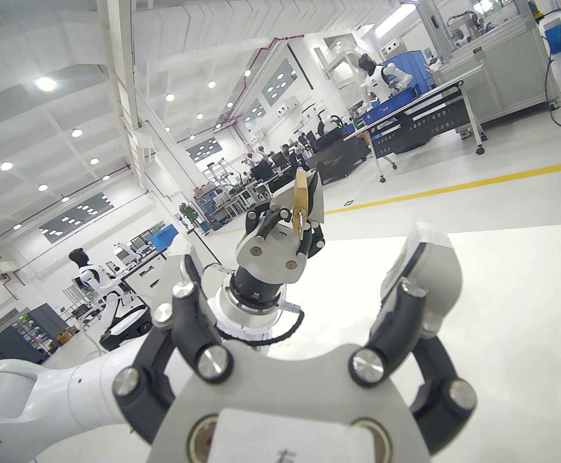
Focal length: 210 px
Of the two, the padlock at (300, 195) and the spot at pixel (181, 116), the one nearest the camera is the padlock at (300, 195).
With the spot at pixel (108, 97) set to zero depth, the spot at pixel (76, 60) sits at -1.15 m.
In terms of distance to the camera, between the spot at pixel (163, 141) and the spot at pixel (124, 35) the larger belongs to the spot at pixel (163, 141).
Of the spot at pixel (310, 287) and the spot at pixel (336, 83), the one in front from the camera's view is the spot at pixel (310, 287).
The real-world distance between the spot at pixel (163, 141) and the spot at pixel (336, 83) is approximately 4.83 m.
